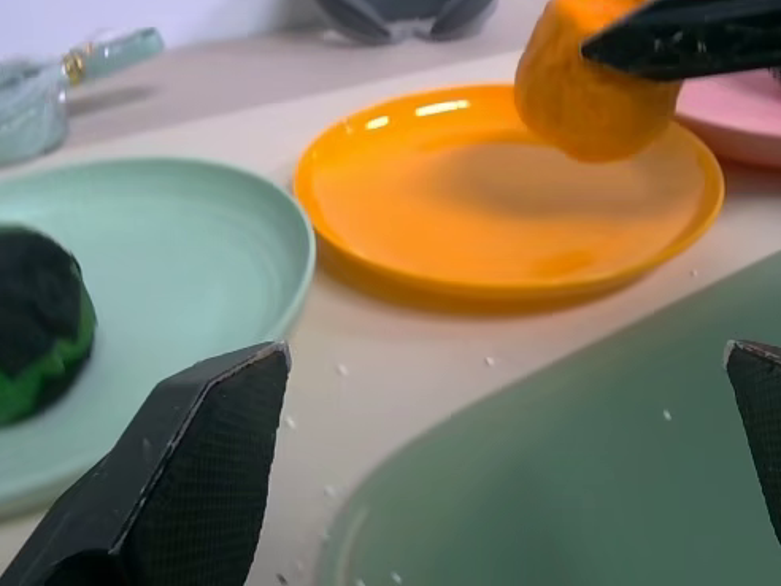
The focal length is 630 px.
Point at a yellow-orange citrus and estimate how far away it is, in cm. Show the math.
Location: (589, 69)
Opposite edges: (530, 40), (675, 104)
Size in the image = sqrt((675 - 530)^2 + (104 - 40)^2) = 158 px
Real size ≈ 6.2 cm
Depth = focal length * real size / size in the image = 630 * 6.2 / 158 = 24.7 cm
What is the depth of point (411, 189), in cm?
31.2
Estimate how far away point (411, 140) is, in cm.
35.5
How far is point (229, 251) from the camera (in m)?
0.27
